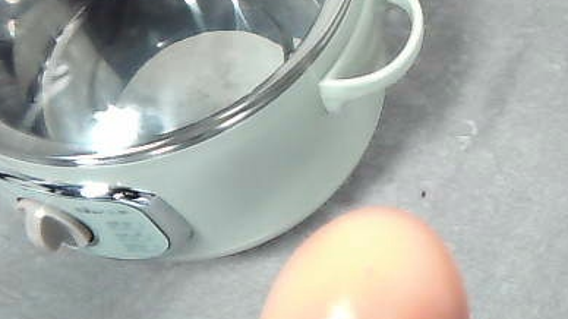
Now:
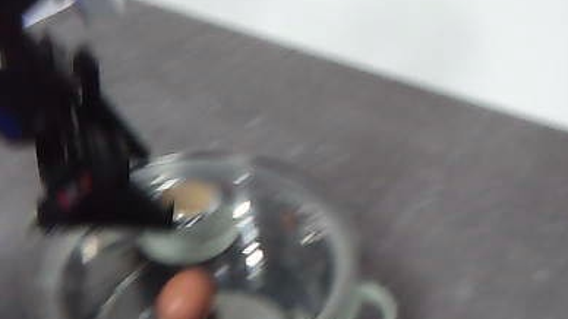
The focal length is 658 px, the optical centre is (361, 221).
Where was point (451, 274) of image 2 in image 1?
out of view
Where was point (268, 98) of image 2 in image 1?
out of view
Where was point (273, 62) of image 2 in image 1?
out of view
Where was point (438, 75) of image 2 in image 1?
out of view
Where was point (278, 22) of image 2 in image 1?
out of view
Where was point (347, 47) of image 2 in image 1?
out of view
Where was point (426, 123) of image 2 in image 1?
out of view
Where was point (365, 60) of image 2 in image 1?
out of view
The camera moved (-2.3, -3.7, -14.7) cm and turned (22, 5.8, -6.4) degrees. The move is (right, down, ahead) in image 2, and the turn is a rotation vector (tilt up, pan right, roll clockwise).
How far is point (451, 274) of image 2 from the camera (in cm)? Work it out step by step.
Match in image 1: out of view, so can't triangulate
Estimated depth: about 67.4 cm
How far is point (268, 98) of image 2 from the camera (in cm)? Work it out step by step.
Match in image 1: out of view, so can't triangulate
Estimated depth: about 88.3 cm
